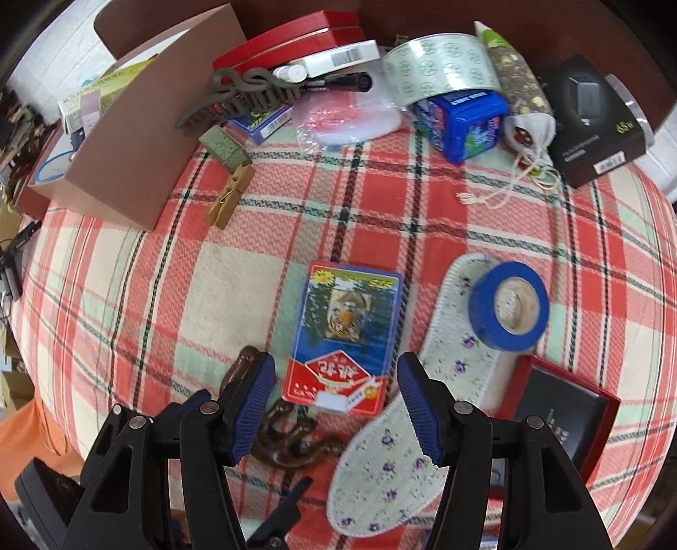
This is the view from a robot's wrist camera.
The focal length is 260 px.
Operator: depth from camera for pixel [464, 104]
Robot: Depth: 13.5 cm.
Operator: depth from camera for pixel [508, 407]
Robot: Depth: 13.4 cm.
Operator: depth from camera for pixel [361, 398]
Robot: Depth: 15.1 cm.
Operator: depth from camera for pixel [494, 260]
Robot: Depth: 15.7 cm.
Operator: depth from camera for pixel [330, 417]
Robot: Depth: 16.2 cm.
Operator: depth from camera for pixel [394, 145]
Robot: Depth: 19.3 cm.
